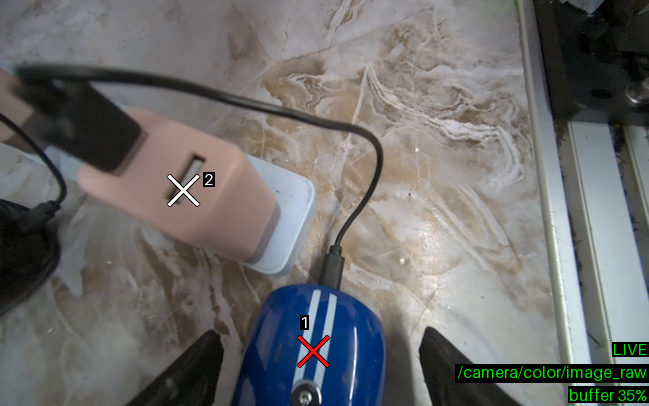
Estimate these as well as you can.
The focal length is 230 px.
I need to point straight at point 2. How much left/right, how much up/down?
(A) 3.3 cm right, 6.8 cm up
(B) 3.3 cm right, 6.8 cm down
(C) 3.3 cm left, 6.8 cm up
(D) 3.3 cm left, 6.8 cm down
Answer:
(C)
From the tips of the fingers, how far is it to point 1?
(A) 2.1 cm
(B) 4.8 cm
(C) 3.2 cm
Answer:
(A)
